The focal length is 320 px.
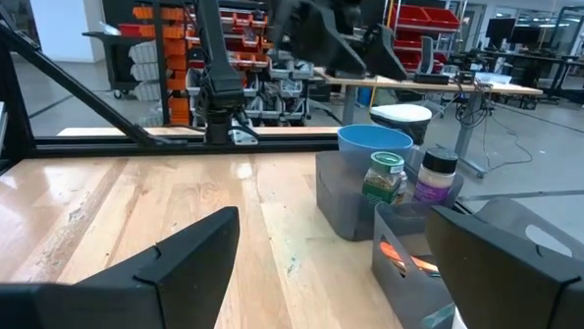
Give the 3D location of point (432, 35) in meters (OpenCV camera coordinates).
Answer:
(2.156, -1.973, 4.775)

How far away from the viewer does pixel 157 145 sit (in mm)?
650

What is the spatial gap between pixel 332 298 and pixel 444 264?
0.27 m

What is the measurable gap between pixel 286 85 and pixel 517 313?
229.8 cm

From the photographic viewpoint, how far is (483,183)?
8.593 feet

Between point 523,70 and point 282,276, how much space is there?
20.720 ft

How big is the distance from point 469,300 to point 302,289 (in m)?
0.29

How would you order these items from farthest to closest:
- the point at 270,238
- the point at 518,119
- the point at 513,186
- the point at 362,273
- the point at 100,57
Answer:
the point at 100,57
the point at 518,119
the point at 513,186
the point at 270,238
the point at 362,273

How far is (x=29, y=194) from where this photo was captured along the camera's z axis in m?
0.49

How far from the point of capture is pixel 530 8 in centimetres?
484.9

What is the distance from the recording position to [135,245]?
0.40 metres

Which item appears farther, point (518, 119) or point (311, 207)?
point (518, 119)

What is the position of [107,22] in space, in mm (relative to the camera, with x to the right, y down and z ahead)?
(-2233, -1722, 3853)

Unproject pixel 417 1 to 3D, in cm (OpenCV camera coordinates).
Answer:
(196.0, -253.9, 484.7)

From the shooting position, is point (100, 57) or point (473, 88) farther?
point (100, 57)

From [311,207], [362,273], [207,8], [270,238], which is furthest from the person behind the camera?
[207,8]

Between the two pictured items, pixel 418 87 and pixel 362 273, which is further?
pixel 418 87

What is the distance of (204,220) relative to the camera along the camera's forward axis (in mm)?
93

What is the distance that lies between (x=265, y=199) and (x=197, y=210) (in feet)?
0.35

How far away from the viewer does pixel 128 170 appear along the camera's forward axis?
1.925 ft

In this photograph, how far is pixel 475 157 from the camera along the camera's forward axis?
10.327ft

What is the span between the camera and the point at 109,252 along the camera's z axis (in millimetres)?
386

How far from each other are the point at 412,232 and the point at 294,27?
32.0 centimetres
